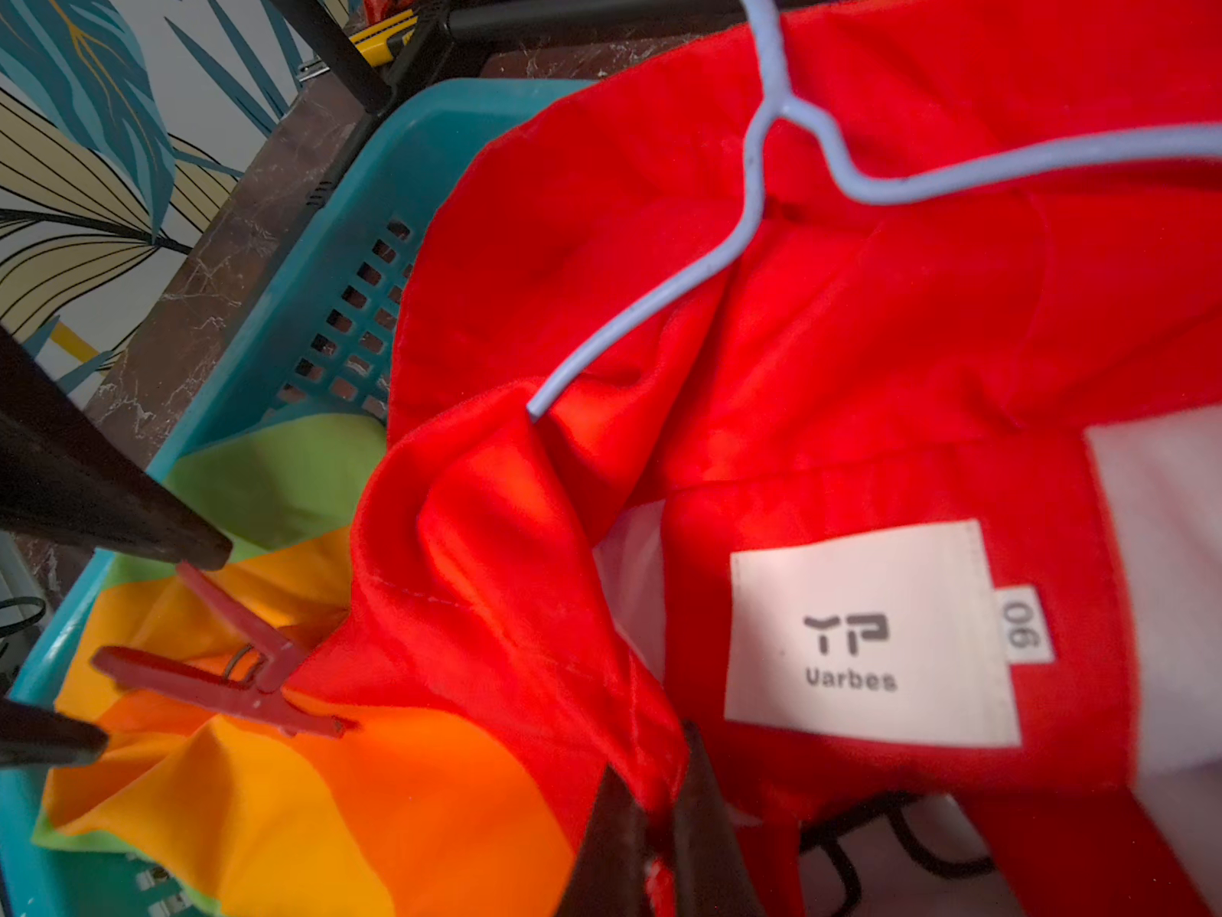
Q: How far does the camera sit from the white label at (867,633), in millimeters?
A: I'd say 101 mm.
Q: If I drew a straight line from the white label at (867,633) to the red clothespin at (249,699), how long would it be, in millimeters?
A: Somewhere around 145 mm.
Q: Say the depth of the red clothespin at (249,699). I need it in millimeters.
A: Roughly 127 mm from the viewpoint.
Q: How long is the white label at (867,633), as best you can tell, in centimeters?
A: 5.1 cm or so.
